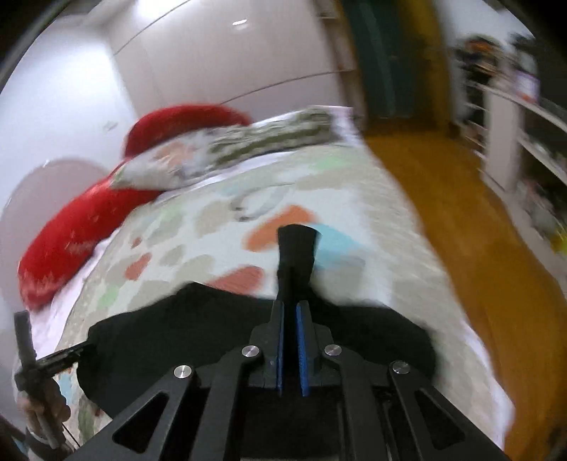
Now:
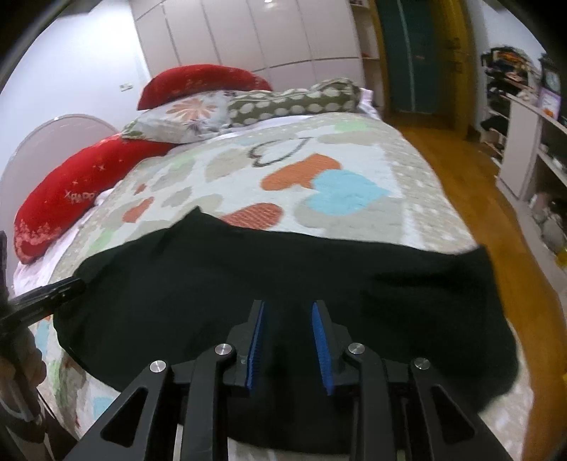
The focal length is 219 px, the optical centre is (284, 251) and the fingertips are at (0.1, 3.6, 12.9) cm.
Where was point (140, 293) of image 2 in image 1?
[154, 355]
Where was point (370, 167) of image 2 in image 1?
[345, 216]
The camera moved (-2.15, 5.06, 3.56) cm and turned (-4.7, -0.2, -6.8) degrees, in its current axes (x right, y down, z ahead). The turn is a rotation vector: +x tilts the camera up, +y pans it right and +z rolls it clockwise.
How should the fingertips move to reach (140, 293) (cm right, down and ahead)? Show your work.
In image 1: (154, 355)
Lens distortion: too large to triangulate
Depth ≈ 19.8 cm
Right of the camera ≈ -15.6 cm
Down from the camera ≈ 4.5 cm
Offset = (right, down, depth) - fingertips = (-15.6, 4.5, 19.8) - (0.1, 3.6, 12.9) = (-15.7, 0.9, 6.9) cm
Between the fingers? no
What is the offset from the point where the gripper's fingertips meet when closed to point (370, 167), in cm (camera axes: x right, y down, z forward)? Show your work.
In image 1: (345, 216)
Lens distortion: too large to triangulate
Depth ≈ 27.3 cm
Right of the camera ≈ 11.9 cm
Down from the camera ≈ -11.7 cm
Offset = (right, down, depth) - fingertips = (11.9, -11.7, 27.3) - (0.1, 3.6, 12.9) = (11.8, -15.3, 14.4) cm
Between the fingers? no
